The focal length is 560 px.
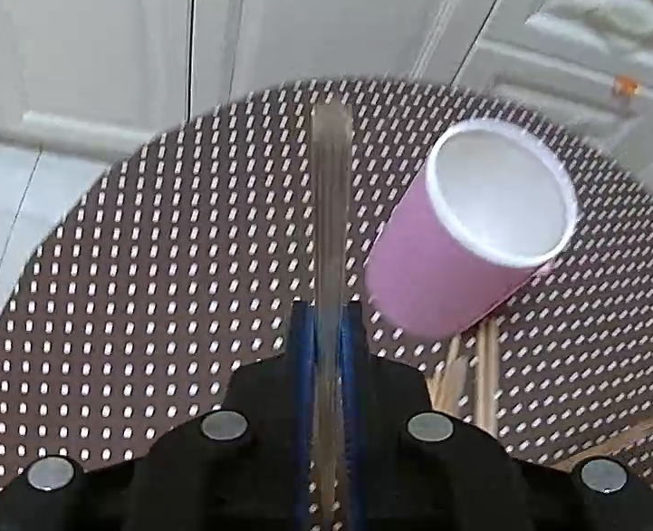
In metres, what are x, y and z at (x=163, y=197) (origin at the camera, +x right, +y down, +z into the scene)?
(-0.102, -0.041, 0.338)

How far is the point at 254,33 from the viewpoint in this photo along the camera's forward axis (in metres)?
0.748

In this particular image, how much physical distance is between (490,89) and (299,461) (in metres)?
0.842

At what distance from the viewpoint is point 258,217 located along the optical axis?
34.6 centimetres

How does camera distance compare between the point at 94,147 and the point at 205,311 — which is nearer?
the point at 205,311

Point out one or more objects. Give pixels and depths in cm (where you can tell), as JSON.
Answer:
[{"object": "round dotted table", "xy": [161, 307], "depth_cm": 30.8}, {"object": "pink cup", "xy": [473, 244], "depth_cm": 23.9}, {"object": "wooden chopstick", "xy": [331, 199]}]

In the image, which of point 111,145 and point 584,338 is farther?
point 111,145

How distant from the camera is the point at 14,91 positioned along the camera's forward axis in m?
0.887

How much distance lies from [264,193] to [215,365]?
11.6 cm

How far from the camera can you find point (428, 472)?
0.248ft

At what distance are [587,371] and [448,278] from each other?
6.19 inches

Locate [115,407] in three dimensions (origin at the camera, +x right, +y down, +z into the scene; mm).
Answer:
(-112, 79, 279)

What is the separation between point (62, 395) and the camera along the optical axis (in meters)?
0.275

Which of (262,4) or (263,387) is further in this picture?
(262,4)

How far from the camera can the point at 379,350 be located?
12.76 inches

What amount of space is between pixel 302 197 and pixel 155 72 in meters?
0.606

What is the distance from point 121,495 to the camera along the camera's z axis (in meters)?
0.072

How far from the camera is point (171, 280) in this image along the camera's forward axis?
31.7 centimetres
